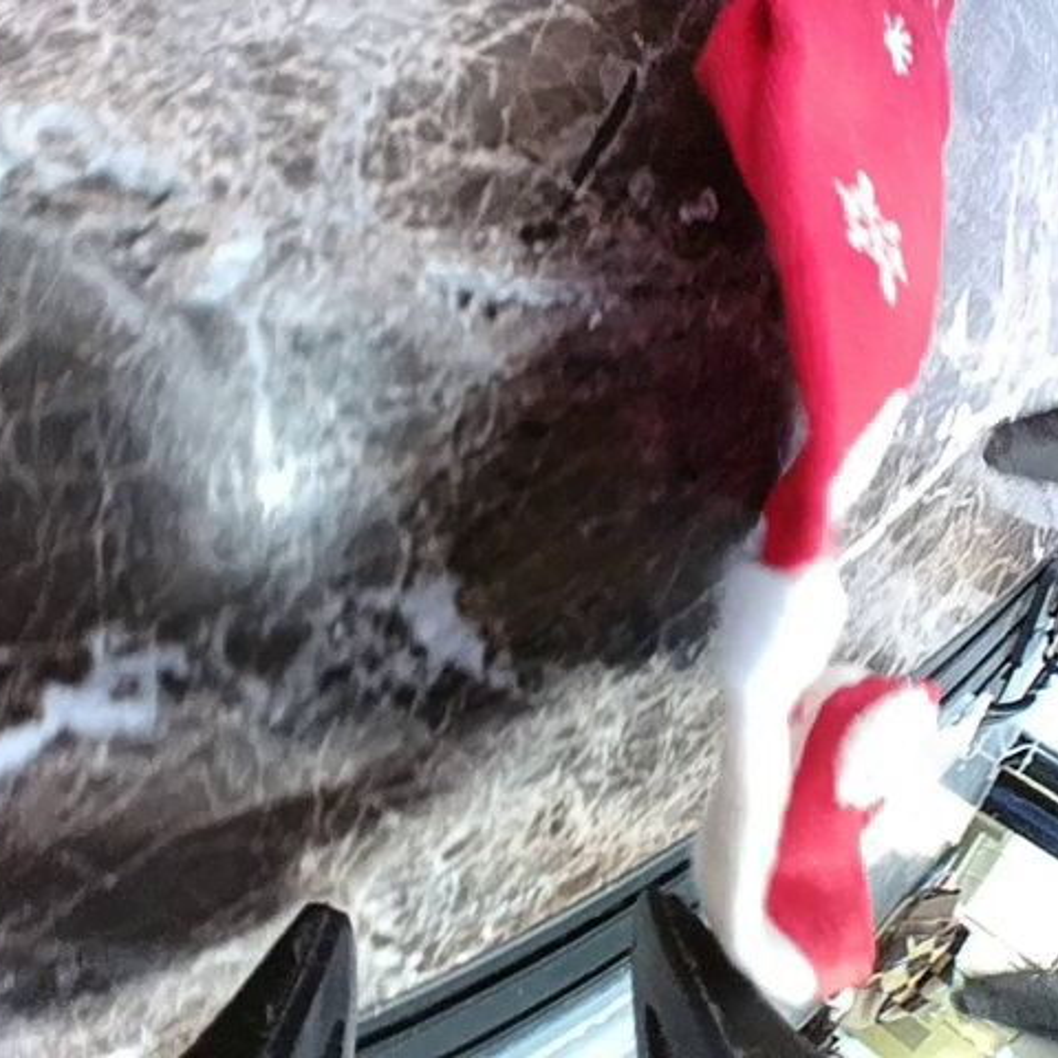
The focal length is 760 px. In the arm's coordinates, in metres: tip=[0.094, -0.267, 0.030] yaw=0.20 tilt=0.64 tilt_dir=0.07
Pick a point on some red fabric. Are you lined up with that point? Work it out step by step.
Red fabric: pixel (812, 98)
Where the gripper would land if it went straight down: (409, 836)
Gap right in the image ≈ 0.049 m
Gap up in the image ≈ 0.100 m
Image right, in the arm's axes = (cos(yaw), sin(yaw)) = (cos(0.20), sin(0.20)) = (0.980, 0.199)
Image up, in the arm's axes = (-sin(yaw), cos(yaw)) = (-0.199, 0.980)
Move = gap right * image right + gap up * image up = 0.049 * (0.980, 0.199) + 0.100 * (-0.199, 0.980) = (0.028, 0.108) m
New position = tip + move = (0.094, -0.267) + (0.028, 0.108) = (0.122, -0.159) m
Length of the move = sqrt(0.028^2 + 0.108^2) = 0.112 m
Lined up (within 0.02 m)? 0.112 >= 0.02, so no
